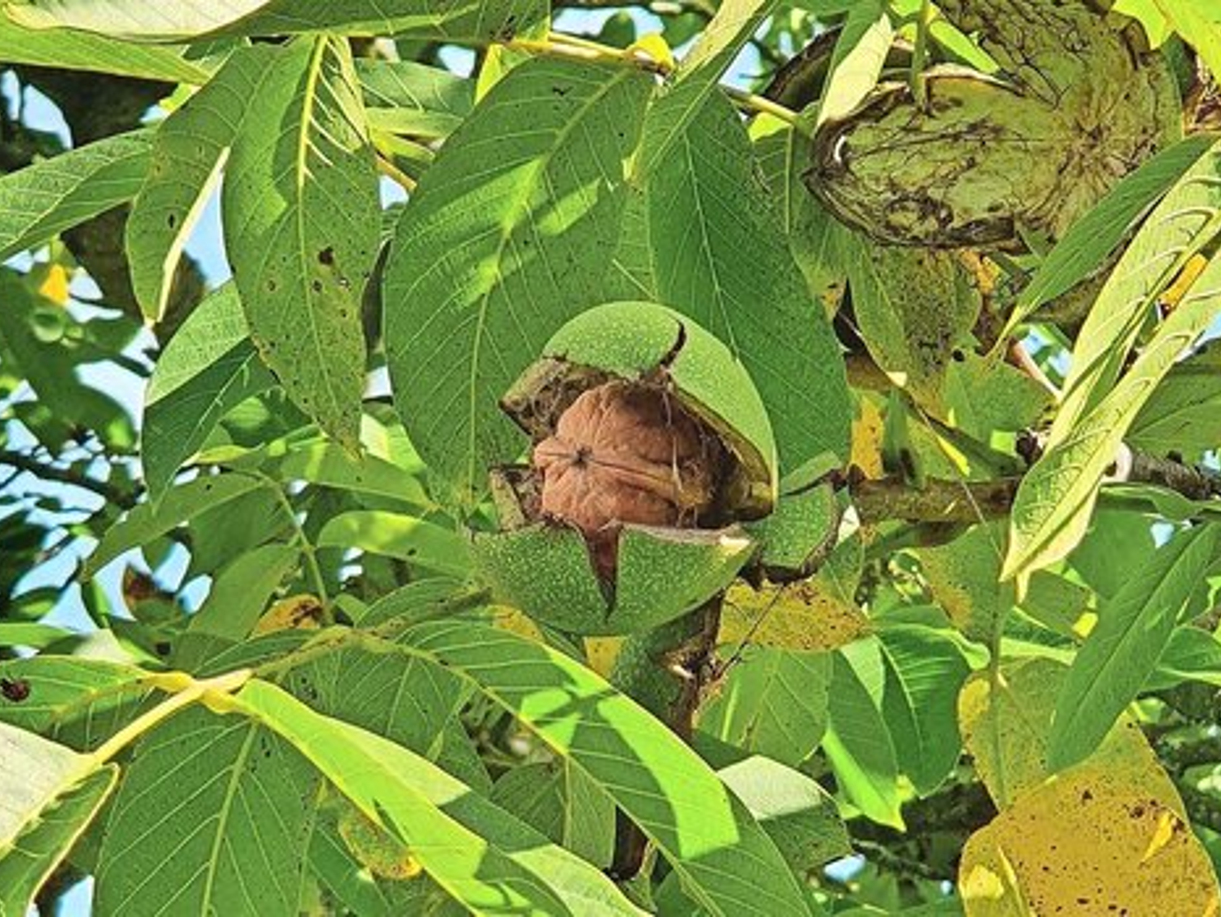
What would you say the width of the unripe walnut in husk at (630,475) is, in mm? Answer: 52 mm
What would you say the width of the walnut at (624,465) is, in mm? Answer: 34 mm
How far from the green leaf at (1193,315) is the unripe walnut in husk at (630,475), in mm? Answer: 133 mm
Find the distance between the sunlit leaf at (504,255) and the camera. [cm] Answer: 68.3 cm
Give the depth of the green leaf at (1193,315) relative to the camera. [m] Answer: 0.563 m
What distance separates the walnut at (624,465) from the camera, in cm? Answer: 65.8 cm
